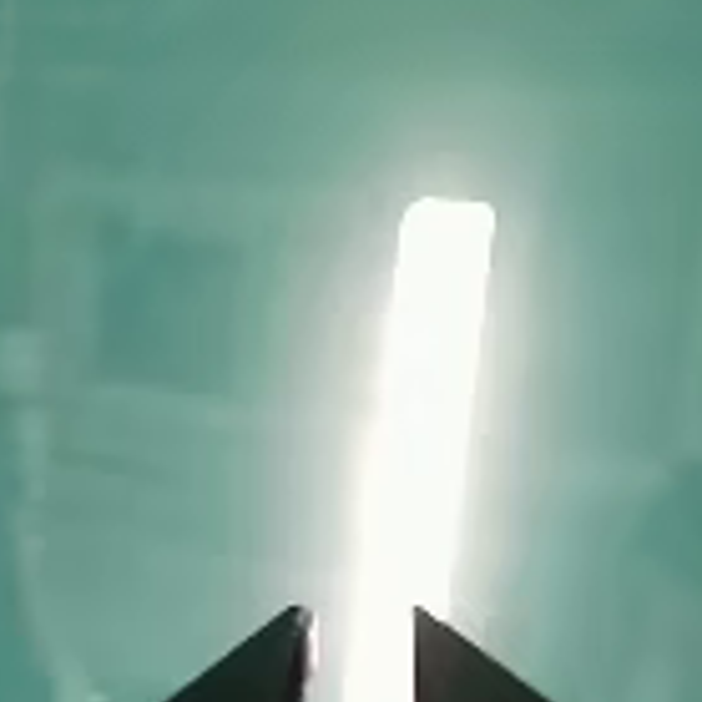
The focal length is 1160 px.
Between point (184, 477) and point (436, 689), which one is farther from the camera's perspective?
point (184, 477)

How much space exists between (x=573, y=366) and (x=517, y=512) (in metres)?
0.04

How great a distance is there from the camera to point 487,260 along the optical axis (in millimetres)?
319

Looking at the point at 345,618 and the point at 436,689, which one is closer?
the point at 436,689

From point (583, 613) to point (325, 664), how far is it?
0.08m

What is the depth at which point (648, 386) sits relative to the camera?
30.4 cm

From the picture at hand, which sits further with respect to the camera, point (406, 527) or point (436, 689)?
point (406, 527)

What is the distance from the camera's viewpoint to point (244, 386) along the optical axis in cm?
34.3

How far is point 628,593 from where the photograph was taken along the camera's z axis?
0.30m

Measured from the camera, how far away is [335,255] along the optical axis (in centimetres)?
33.3

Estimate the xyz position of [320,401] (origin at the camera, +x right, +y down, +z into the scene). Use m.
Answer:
(-0.009, 0.015, 0.335)

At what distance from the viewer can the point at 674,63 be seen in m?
0.30

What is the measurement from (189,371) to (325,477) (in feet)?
0.18

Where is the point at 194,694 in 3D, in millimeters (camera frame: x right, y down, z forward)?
(-18, 40, 130)

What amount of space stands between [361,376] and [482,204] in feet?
0.19

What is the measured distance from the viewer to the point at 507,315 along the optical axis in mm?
316

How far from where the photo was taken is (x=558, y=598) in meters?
0.31

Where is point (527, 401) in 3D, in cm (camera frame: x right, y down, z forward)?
(4.8, 1.4, 31.4)

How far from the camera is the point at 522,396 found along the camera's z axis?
315 millimetres

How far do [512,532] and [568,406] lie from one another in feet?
0.12

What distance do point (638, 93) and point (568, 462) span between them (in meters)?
0.10
